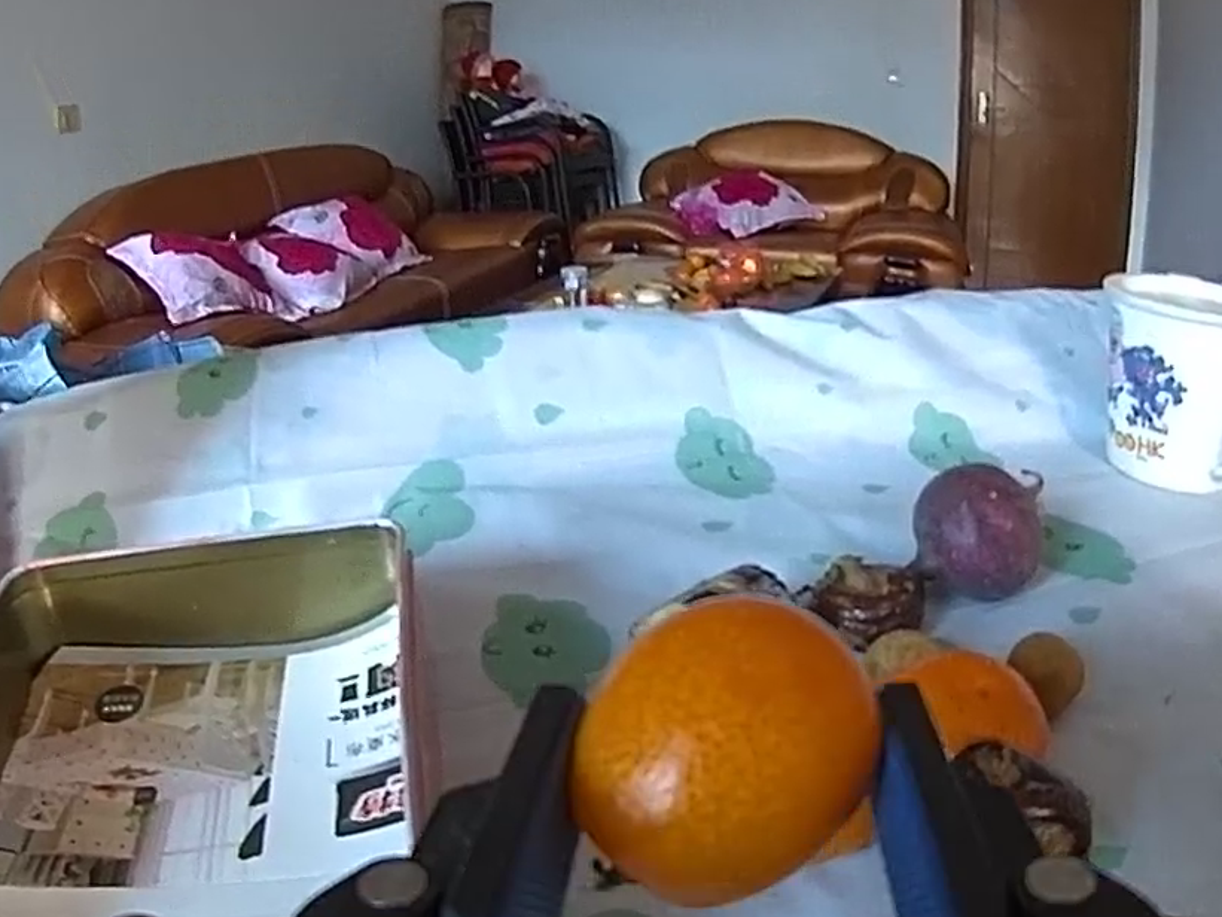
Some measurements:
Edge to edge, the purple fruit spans 5 cm.
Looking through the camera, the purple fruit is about 31 cm away.
